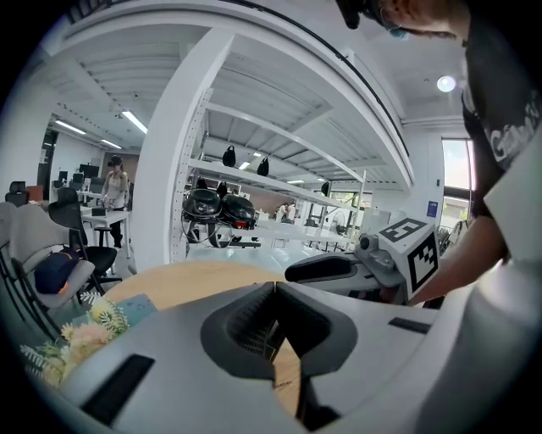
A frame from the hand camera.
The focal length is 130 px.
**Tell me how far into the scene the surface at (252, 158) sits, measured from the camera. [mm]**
4186

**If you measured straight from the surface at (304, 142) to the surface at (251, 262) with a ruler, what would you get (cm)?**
132.2

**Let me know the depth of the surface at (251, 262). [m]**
1.369

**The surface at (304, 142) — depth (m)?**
1.022

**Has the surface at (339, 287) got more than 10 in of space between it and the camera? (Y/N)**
N

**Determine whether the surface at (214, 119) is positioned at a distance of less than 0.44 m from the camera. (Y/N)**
N

